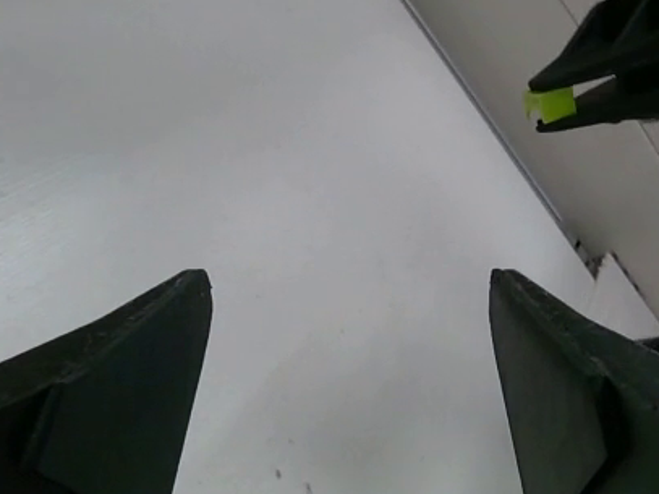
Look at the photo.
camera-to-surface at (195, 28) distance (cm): 55.3
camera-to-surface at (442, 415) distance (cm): 56.5
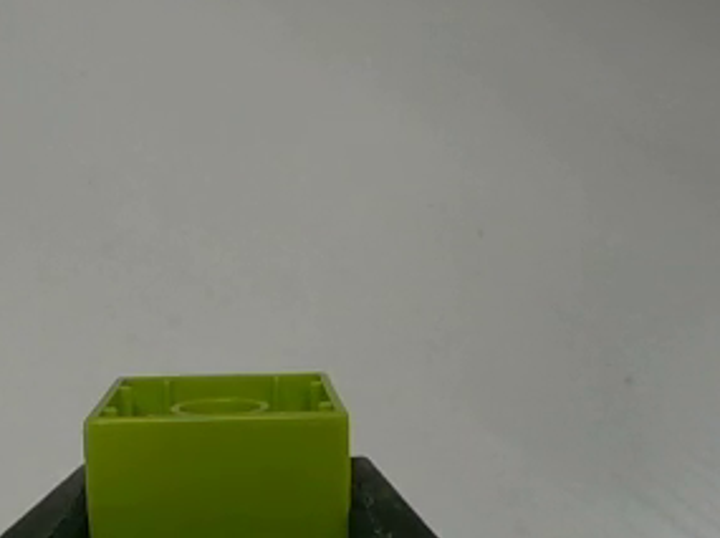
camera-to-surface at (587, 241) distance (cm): 36.5
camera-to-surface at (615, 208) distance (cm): 36.7
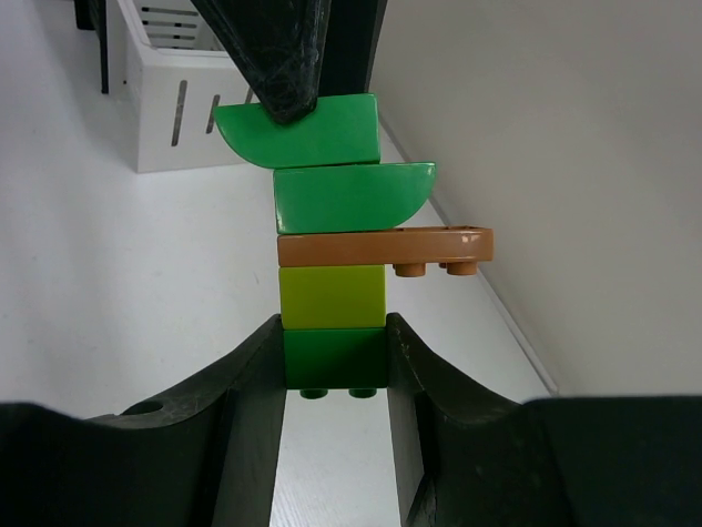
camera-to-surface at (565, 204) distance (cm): 47.5
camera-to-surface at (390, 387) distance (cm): 12.4
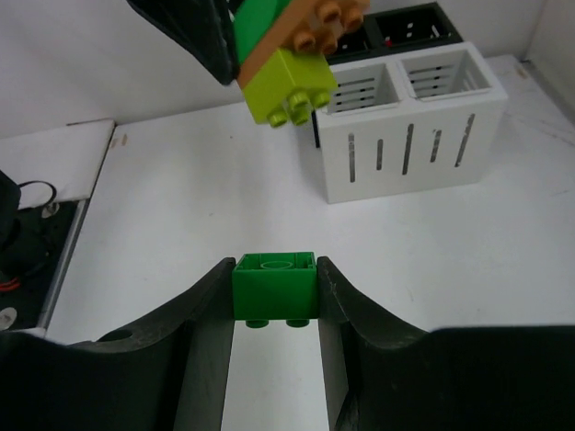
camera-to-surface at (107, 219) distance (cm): 52.3
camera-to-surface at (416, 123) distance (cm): 37.0
